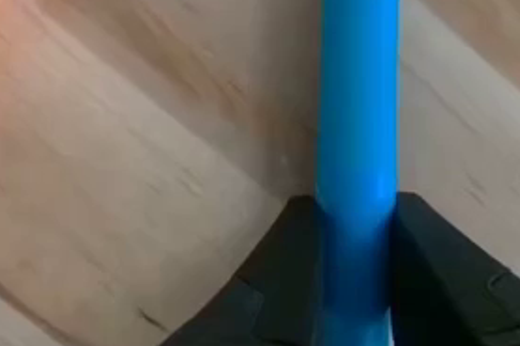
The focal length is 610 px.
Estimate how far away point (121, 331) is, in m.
0.109
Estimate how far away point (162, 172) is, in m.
0.107
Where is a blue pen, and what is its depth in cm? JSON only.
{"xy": [359, 21], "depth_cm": 9.4}
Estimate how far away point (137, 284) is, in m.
0.109
